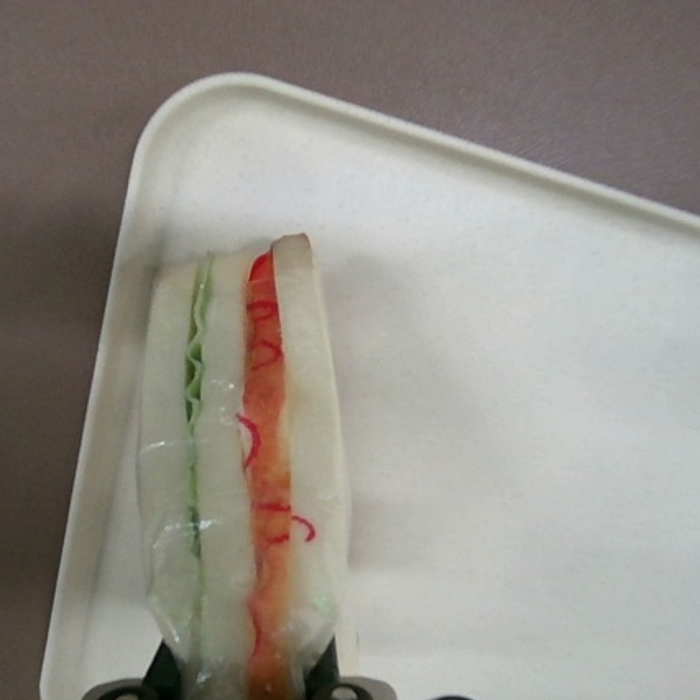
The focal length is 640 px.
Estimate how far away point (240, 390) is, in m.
0.150
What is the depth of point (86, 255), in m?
0.211
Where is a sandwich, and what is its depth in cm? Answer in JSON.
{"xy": [242, 477], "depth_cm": 14.0}
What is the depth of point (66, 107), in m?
0.198
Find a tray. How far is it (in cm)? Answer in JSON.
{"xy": [546, 378], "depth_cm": 21.9}
